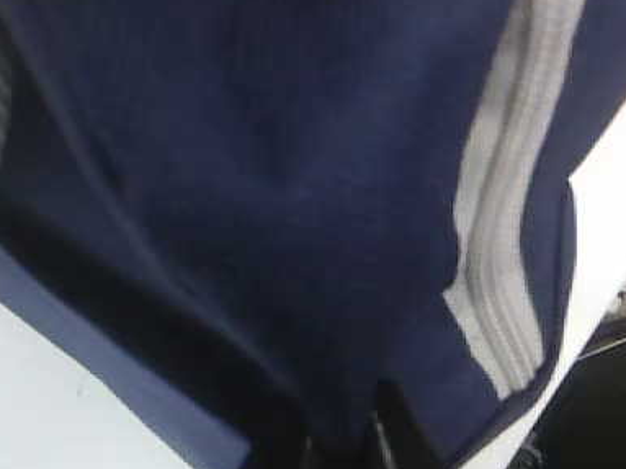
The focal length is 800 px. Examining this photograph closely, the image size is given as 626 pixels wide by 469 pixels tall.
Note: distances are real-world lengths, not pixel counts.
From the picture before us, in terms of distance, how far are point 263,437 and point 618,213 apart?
0.911 ft

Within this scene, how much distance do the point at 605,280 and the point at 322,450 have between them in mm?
262

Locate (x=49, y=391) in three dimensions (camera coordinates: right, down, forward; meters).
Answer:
(-0.100, 0.060, 0.310)

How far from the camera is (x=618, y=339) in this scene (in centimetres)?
102.2

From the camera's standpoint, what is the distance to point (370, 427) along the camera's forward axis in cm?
10.0

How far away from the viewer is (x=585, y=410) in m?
0.899

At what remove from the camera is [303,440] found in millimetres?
97

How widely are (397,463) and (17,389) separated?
0.252 m

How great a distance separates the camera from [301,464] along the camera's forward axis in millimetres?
91

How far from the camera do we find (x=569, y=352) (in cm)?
32.5

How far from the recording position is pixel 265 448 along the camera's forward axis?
94 millimetres

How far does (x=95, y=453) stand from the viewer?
1.007 ft

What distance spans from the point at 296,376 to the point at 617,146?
0.904ft

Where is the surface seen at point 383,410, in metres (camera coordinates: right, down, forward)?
(0.009, 0.023, 0.104)

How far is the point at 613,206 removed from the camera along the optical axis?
0.339 metres

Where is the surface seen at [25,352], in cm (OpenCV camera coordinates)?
(-11.0, 4.5, 31.2)
